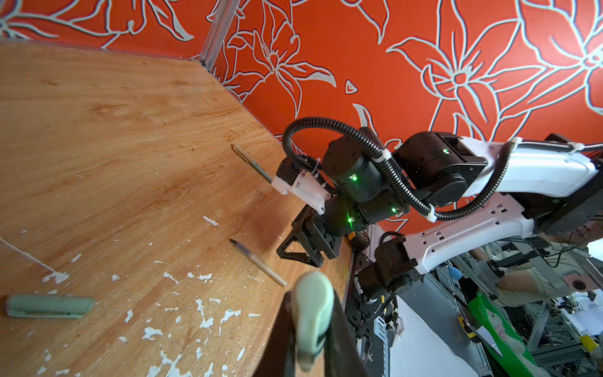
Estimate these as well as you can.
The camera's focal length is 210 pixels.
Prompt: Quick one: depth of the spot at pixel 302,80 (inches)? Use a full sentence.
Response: The z-distance from the camera to the spot at pixel 302,80 is 26.8 inches.

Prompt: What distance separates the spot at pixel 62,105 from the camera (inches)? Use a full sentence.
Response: The distance between the lens and the spot at pixel 62,105 is 12.9 inches.

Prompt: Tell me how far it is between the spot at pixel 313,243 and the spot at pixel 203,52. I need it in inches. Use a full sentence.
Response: Taking depth into account, the spot at pixel 313,243 and the spot at pixel 203,52 are 28.7 inches apart.

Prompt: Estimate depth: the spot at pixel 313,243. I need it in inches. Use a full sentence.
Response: The camera is separated from the spot at pixel 313,243 by 12.0 inches.

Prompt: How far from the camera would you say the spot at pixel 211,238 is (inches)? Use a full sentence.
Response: Along the camera's viewing axis, the spot at pixel 211,238 is 13.7 inches out.

